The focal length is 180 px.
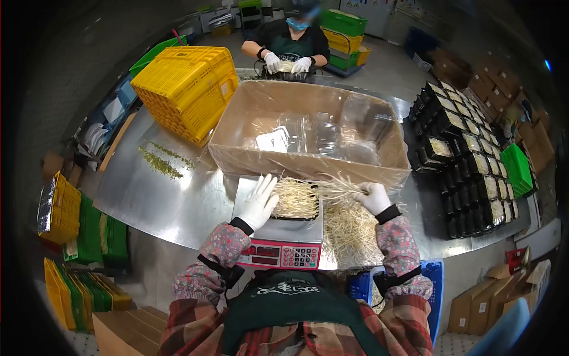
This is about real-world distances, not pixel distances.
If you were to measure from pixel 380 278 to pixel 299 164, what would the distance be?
426 mm

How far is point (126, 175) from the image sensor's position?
716 mm

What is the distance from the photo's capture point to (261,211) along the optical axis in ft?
1.501

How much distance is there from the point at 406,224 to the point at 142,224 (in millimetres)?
1011

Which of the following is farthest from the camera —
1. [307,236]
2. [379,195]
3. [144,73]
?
[144,73]

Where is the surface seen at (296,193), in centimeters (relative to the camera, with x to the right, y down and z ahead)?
(1.6, 5.2, 52.5)

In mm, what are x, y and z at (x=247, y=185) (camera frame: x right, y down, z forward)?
(-151, 33, 616)

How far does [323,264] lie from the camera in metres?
0.602

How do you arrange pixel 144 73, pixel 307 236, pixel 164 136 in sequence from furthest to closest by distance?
pixel 164 136 → pixel 144 73 → pixel 307 236

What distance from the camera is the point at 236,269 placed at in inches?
16.04

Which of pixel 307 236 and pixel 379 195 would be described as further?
pixel 307 236

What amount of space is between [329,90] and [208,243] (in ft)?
2.634

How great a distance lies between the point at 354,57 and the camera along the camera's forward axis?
2.276m

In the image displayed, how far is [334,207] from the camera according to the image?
68.6cm

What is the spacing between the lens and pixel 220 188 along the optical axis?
72.1cm

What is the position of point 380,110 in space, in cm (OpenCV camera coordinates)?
(42.4, -31.2, 75.0)

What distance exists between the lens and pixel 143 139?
2.718ft

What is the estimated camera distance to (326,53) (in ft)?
3.167

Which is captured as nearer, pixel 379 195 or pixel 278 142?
pixel 379 195

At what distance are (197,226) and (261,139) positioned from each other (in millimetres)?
472

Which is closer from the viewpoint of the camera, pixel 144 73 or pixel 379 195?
pixel 379 195

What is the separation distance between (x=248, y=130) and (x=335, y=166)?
0.500 metres

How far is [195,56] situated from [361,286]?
3.815 ft
